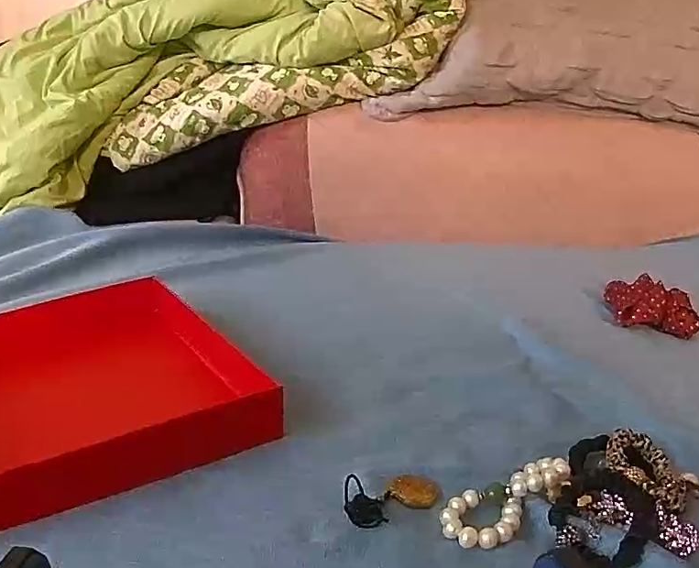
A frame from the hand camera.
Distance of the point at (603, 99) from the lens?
The camera's distance to the point at (603, 99) comes out to 754 millimeters.
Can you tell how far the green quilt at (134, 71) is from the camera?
The green quilt at (134, 71) has a depth from the camera of 763 millimeters.
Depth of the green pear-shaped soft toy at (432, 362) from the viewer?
I can't spot any green pear-shaped soft toy.
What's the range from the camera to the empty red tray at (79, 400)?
In camera coordinates, the empty red tray at (79, 400) has a depth of 353 millimeters.
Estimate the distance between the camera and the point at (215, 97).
From where the picture was taken, the point at (215, 97) is about 740 millimeters away.
